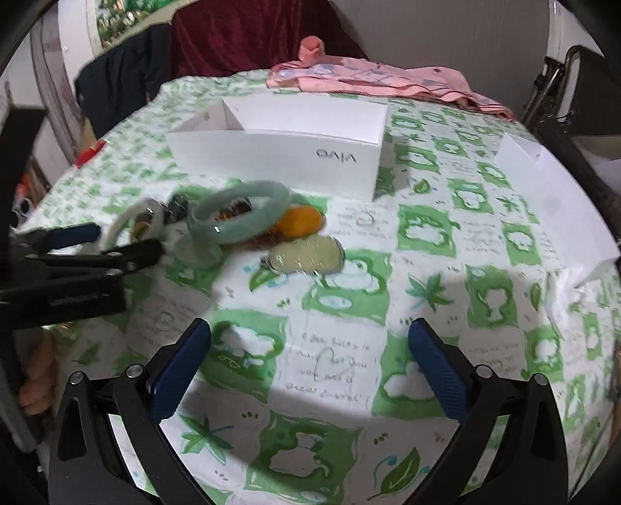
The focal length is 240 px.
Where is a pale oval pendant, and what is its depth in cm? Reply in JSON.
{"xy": [307, 255], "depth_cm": 13.8}
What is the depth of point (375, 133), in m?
0.20
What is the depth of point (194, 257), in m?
0.14
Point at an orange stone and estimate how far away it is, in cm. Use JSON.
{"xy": [301, 222], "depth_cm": 14.6}
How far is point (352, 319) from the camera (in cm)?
11.4
